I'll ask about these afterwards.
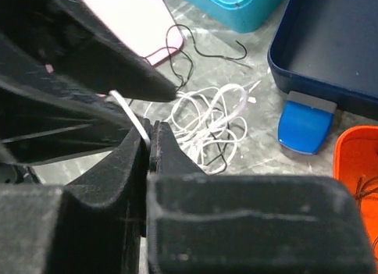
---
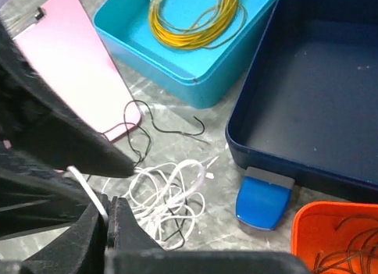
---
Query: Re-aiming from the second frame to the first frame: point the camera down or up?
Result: down
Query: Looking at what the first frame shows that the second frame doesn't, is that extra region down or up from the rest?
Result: down
